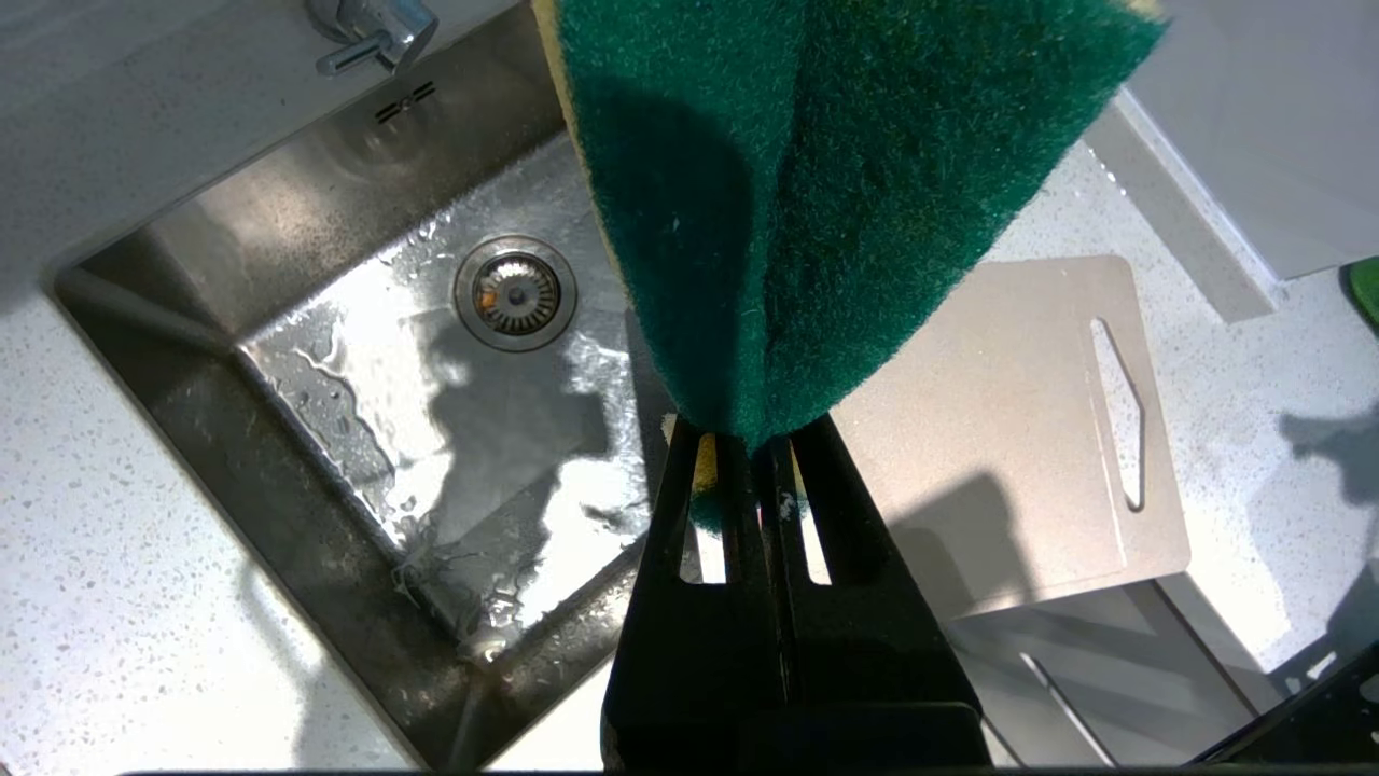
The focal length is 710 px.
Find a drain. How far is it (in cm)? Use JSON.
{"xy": [514, 283], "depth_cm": 70.7}
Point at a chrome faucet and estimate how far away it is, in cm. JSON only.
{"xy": [390, 33], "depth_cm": 40.7}
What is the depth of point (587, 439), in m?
0.694
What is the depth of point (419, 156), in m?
0.597
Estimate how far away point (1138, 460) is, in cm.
54.2
